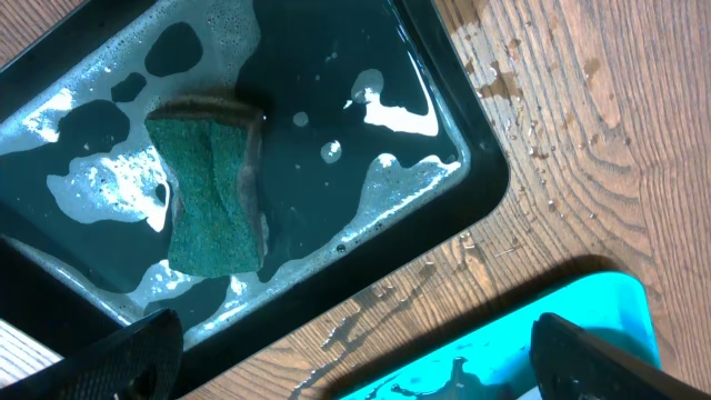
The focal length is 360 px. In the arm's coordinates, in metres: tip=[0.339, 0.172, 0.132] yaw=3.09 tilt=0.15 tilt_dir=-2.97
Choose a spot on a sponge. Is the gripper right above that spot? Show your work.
Sponge: at (210, 195)
Where the gripper would land: (322, 166)
Error right in the picture ≈ -0.059 m
Error up in the picture ≈ -0.004 m
Picture right, in the arm's axes = (cos(yaw), sin(yaw)) = (cos(3.09), sin(3.09)) = (-0.999, 0.052)
Picture up, in the arm's axes = (-sin(yaw), cos(yaw)) = (-0.052, -0.999)
Move = error right × picture right + error up × picture up = -0.059 × (-0.999, 0.052) + (-0.004) × (-0.052, -0.999) = (0.059, 0.001) m
New position = tip + move = (0.339, 0.172) + (0.059, 0.001) = (0.398, 0.173) m
Length of the move = √(0.059² + 0.001²) = 0.059 m
Lined up (within 0.02 m)? 0.059 ≥ 0.02, so no
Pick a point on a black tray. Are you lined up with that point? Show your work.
Black tray: at (444, 100)
Where the gripper would land: (322, 166)
Error right in the picture ≈ 0.069 m
Error up in the picture ≈ 0.039 m
Picture right, in the arm's axes = (cos(yaw), sin(yaw)) = (cos(3.09), sin(3.09)) = (-0.999, 0.052)
Picture up, in the arm's axes = (-sin(yaw), cos(yaw)) = (-0.052, -0.999)
Move = error right × picture right + error up × picture up = 0.069 × (-0.999, 0.052) + 0.039 × (-0.052, -0.999) = (-0.071, -0.035) m
New position = tip + move = (0.339, 0.172) + (-0.071, -0.035) = (0.268, 0.137) m
Length of the move = √((-0.071)² + (-0.035)²) = 0.079 m
Lined up (within 0.02 m)? 0.079 ≥ 0.02, so no
